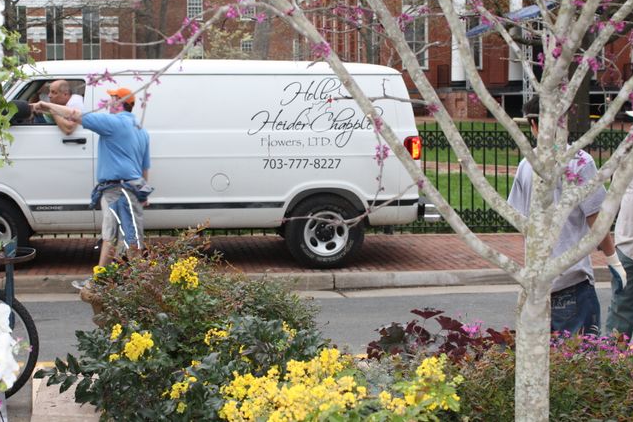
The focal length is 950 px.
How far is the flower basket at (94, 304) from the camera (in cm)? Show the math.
Endpoints: (81, 285), (103, 325)
True size ~ 27.3 cm
Size in pixels = sqrt((103 - 81)**2 + (325 - 285)**2) = 46 px
Depth = focal length * true size / size in pixels = 950 * 27.3 / 46 = 563.8 cm
